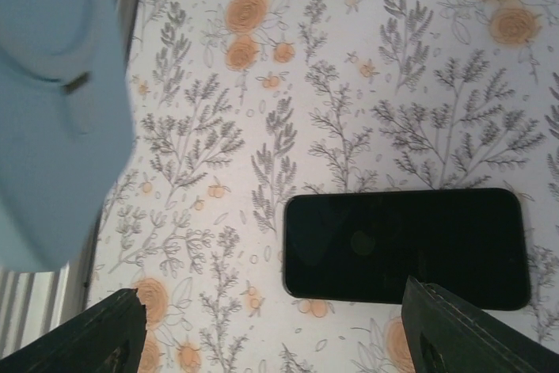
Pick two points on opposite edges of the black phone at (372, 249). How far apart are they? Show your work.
Real size ≈ 14.6 cm
Opposite edges: (284, 249), (525, 249)
Apparent size = 525 - 284 = 241 px
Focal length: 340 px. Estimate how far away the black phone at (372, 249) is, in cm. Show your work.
Distance from the camera = focal length · real size / apparent size = 340 · 14.6 / 241 = 20.6 cm
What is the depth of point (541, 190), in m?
0.20
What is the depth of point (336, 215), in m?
0.23
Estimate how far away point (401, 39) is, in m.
0.25
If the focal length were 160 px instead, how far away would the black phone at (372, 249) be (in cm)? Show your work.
Distance from the camera = focal length · real size / apparent size = 160 · 14.6 / 241 = 9.7 cm
